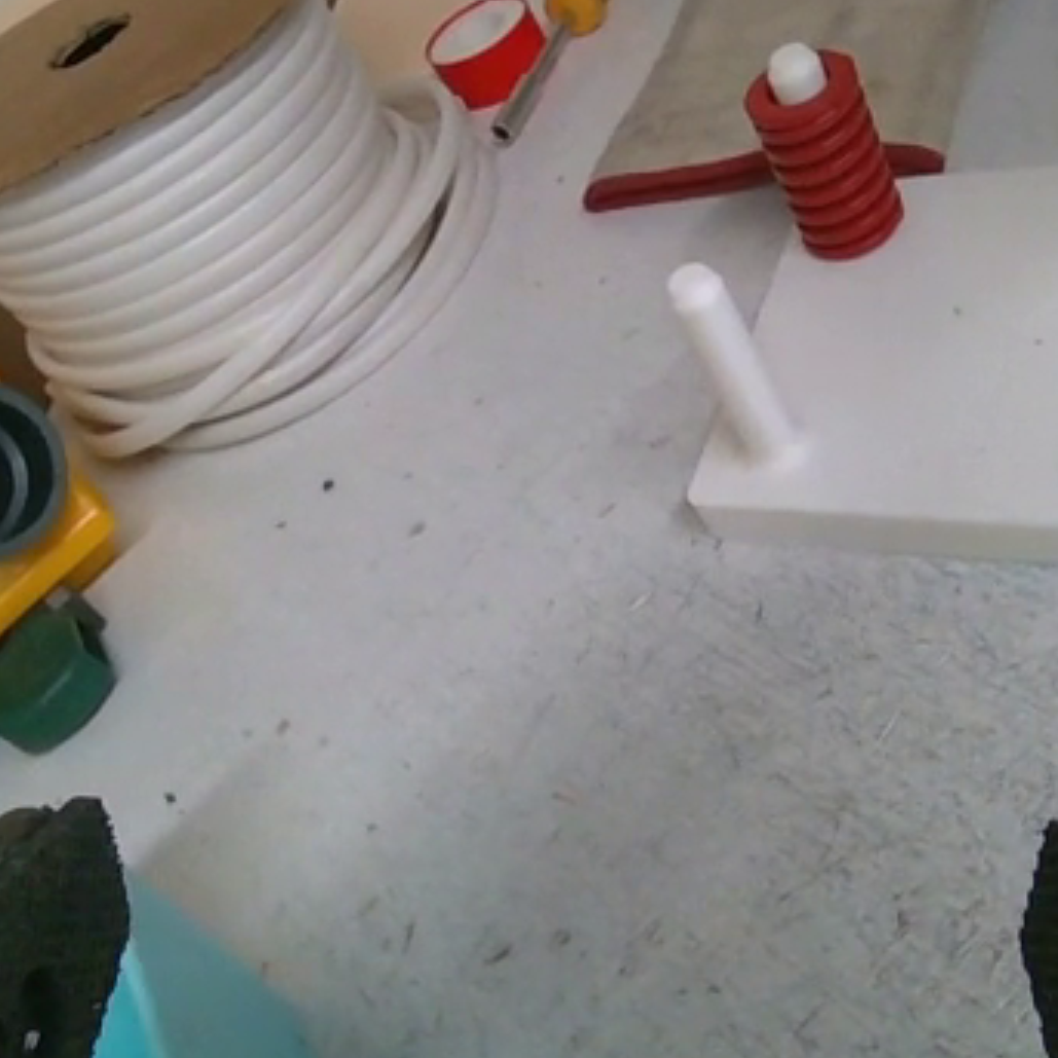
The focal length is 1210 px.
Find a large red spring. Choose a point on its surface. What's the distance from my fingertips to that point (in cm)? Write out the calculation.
Where the fingertips would meet: pixel (587, 882), depth ≈ 9.5 cm
Large red spring: pixel (822, 143), depth ≈ 31.0 cm
Forward = object depth − fingertip depth = 31.0 − 9.5 = 21.5 cm
Right of the fingertips ≈ 6.2 cm
Down from the fingertips ≈ -11.5 cm
Distance = √(forward² + right² + down²) = √(21.5² + 6.2² + (-11.5)²) = 25.2 cm
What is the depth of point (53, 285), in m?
0.40
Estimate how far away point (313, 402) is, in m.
0.43
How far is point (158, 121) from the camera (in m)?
0.37
